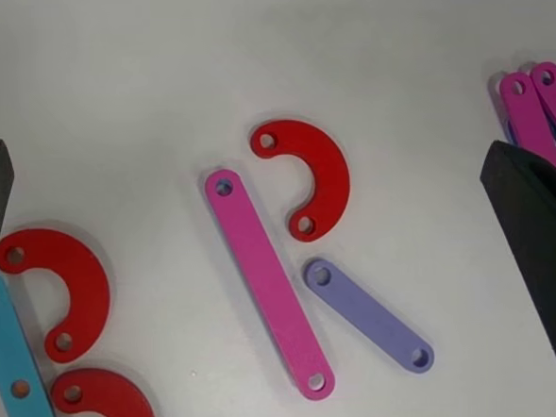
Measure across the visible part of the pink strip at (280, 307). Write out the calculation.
Actual size: about 13.2 cm
Opposite edges: (215, 172), (323, 397)
Size in the image = sqrt((323 - 215)^2 + (397 - 172)^2) = 250 px
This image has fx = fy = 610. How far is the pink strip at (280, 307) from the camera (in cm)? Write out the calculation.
Distance = focal length * actual size / size in the image = 610 * 13.2 / 250 = 32.2 cm
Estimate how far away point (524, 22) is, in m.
0.369
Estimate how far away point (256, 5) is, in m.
0.349
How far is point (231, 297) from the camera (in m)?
0.330
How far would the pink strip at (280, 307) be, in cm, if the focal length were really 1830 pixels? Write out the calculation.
Distance = focal length * actual size / size in the image = 1830 * 13.2 / 250 = 96.6 cm
